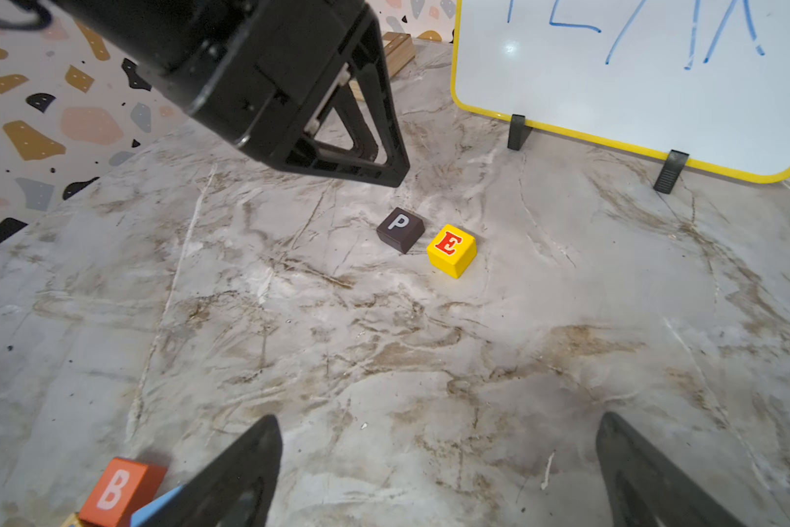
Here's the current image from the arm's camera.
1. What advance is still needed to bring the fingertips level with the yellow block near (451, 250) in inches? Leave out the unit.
6.3
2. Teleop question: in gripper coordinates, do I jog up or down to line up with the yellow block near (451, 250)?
down
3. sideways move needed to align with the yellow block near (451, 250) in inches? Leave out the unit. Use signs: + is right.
0.3
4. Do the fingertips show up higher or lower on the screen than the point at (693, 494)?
higher
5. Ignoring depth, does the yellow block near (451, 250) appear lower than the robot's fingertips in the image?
no
